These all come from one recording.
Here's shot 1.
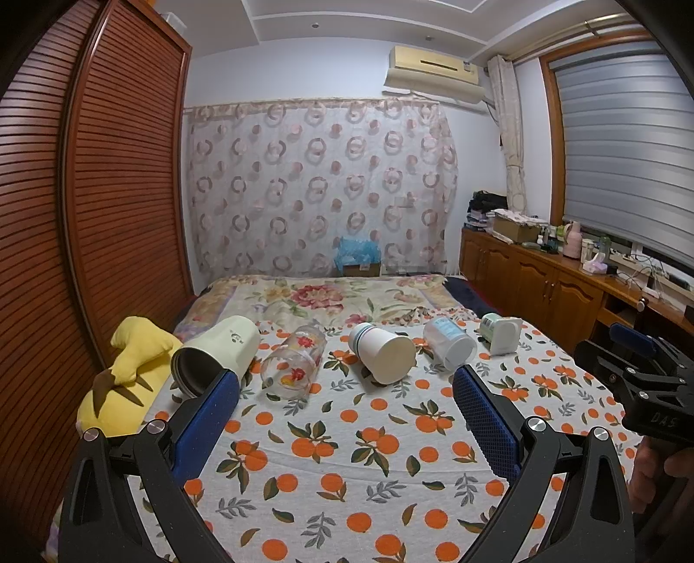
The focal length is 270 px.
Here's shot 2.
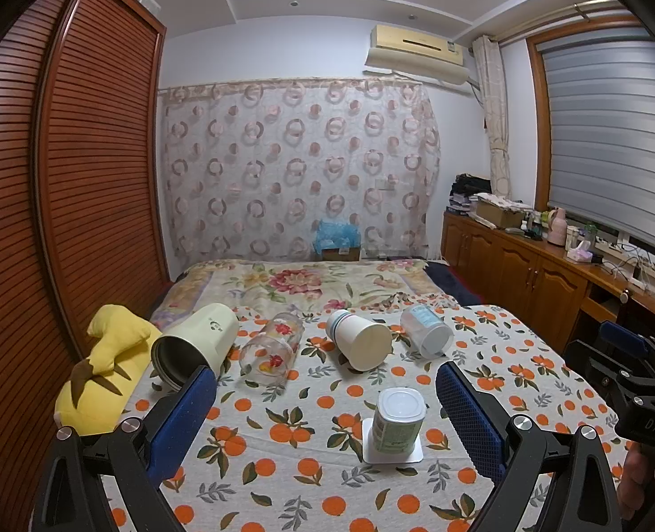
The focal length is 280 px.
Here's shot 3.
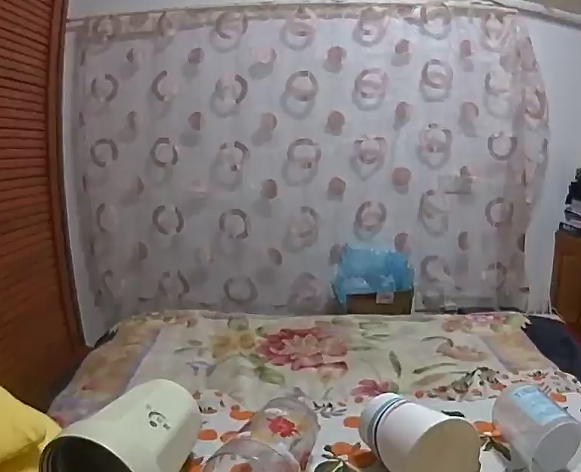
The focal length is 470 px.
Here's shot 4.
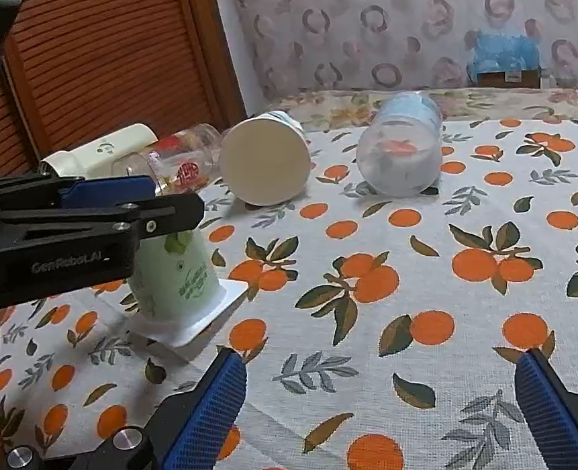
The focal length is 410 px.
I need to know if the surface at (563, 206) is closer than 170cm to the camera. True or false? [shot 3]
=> False
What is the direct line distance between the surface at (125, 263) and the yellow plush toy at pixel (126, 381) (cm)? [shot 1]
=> Estimated: 56cm.
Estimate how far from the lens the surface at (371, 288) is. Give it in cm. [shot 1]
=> Close to 145cm.
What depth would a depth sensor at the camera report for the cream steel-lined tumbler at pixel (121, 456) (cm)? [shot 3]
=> Depth: 25cm.
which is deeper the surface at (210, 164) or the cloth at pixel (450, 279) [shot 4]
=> I think the surface at (210, 164).
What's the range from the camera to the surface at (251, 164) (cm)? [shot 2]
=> Looks like 203cm.
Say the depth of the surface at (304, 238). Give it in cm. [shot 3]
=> About 223cm.
